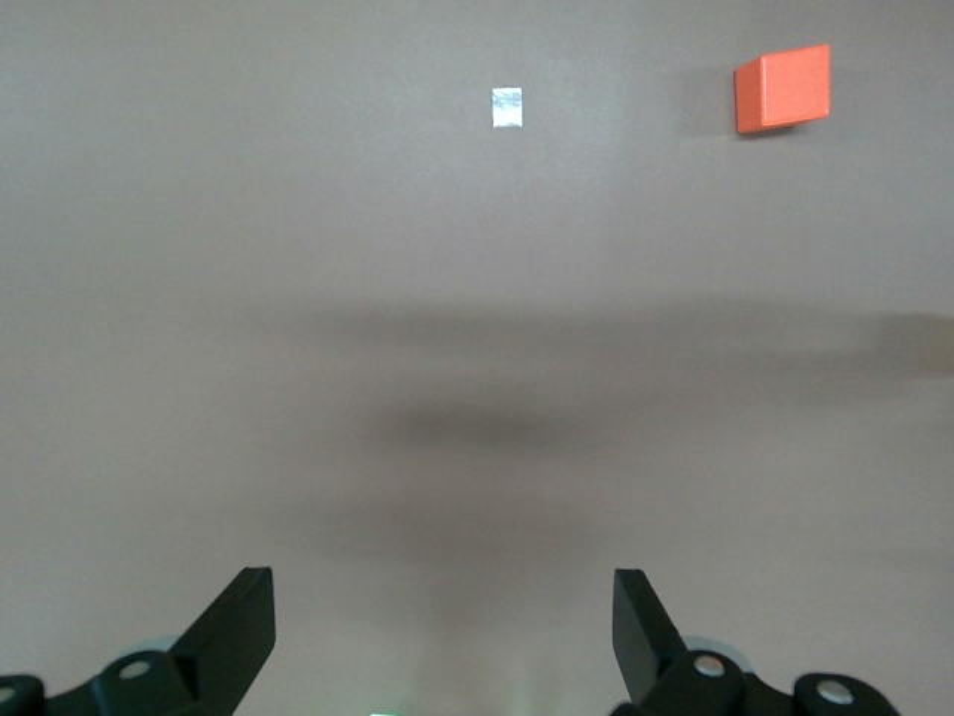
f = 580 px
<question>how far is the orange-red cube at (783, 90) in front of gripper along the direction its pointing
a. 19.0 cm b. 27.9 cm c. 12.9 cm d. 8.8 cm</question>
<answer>b</answer>
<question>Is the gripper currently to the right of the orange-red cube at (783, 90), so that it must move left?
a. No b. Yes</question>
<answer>a</answer>
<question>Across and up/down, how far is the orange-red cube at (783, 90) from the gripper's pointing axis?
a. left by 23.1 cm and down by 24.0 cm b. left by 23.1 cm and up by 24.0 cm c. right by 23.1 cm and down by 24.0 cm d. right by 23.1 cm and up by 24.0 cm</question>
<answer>d</answer>
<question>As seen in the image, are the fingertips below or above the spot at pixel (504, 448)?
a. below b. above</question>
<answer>a</answer>
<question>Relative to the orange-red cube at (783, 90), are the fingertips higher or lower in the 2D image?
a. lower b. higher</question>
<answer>a</answer>
